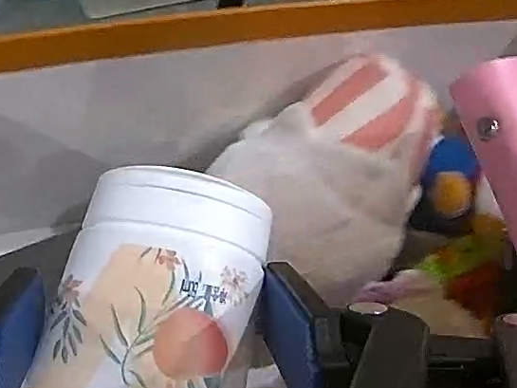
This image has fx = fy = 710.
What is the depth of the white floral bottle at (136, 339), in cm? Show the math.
Physical size ≈ 4.1 cm
Edge pixels: (44, 326), (248, 355)
Size in the image = √((248 − 44)² + (355 − 326)²) = 206 px
Distance = focal length × physical size / size in the image = 710 × 4.1 / 206 = 14.1 cm
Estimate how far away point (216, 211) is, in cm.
14.1
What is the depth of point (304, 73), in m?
0.282
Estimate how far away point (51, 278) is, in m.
0.258
